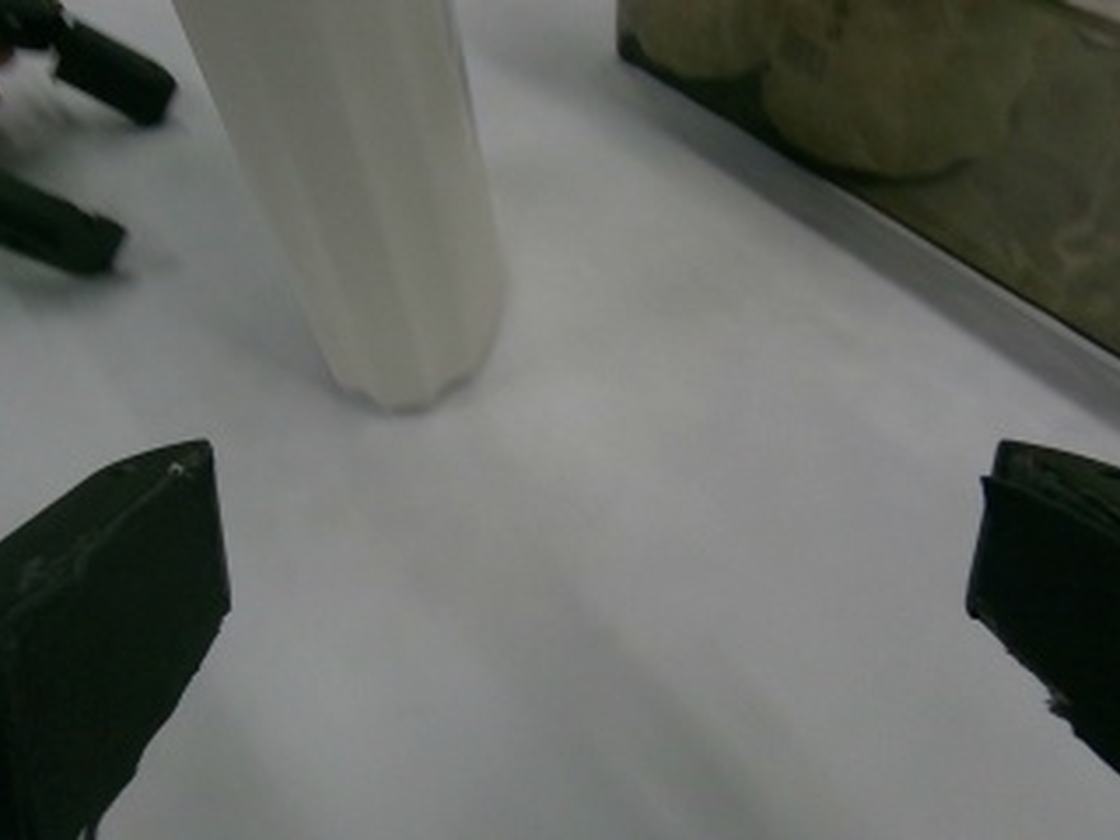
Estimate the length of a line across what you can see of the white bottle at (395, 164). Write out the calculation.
Physical size ≈ 4.9 cm
Edges: (272, 215), (473, 133)
Size in pixels = √((473 - 272)² + (215 - 133)²) = 217 px
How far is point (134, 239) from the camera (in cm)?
26.5
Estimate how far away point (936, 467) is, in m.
0.192
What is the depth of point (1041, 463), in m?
0.078
